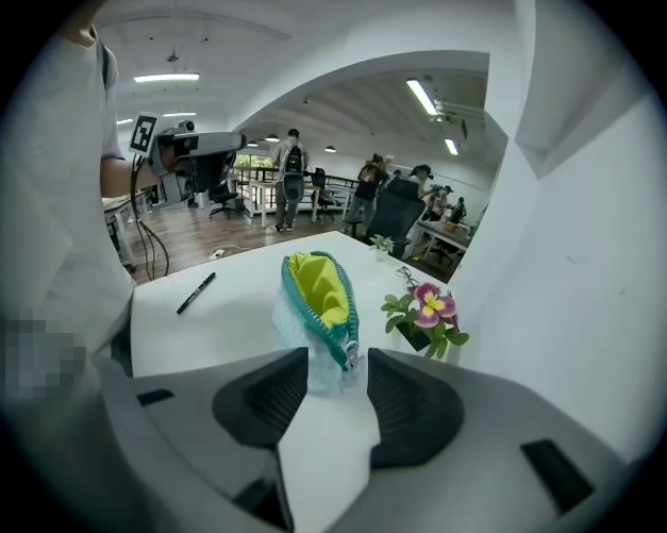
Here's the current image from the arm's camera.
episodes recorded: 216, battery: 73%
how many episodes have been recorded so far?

216 episodes have been recorded.

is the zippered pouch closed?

no, it's wide open.

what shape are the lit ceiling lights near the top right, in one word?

rectangular

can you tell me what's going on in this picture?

a gripper is reaching toward an open teal and yellow pouch on a white table with a pen and a flower on it, while people move around a big workspace behind.

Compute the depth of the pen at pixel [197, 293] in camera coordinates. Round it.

1 ft

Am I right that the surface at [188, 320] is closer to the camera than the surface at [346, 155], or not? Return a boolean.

true

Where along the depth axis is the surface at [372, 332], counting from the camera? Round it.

1 ft

